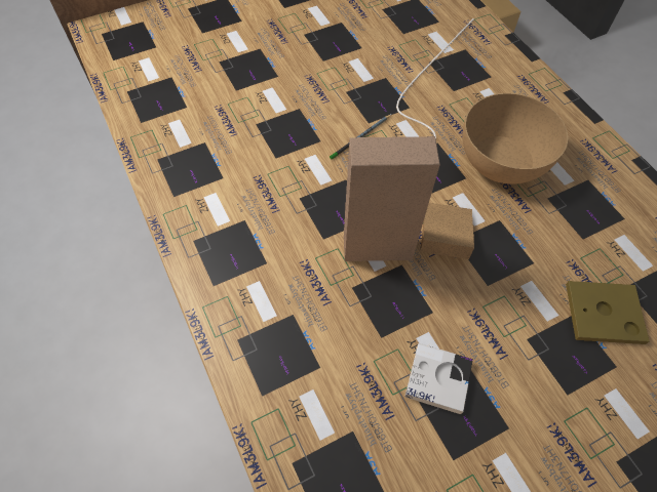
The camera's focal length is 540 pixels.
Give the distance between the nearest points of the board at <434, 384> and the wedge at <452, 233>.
~5.8 inches.
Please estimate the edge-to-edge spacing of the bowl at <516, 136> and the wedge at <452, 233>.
~2.2 inches.
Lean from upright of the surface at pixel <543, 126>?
~17 degrees.
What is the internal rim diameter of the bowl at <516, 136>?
~6.0 inches.
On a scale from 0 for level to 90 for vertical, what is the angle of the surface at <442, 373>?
~1 degree.
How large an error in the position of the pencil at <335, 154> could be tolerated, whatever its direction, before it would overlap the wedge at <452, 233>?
~6.3 inches.
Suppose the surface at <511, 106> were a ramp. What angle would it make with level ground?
~80 degrees.
